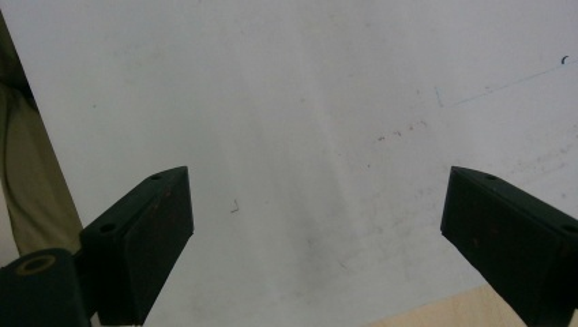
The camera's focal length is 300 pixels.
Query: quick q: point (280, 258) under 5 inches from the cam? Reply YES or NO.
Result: NO.
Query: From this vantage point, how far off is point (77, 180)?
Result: ~7.7 inches.
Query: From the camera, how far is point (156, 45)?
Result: ~7.6 inches.
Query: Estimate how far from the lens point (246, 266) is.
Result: ~7.8 inches.
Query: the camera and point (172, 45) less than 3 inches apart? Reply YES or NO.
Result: NO.
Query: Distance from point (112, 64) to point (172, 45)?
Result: ~1.6 inches.
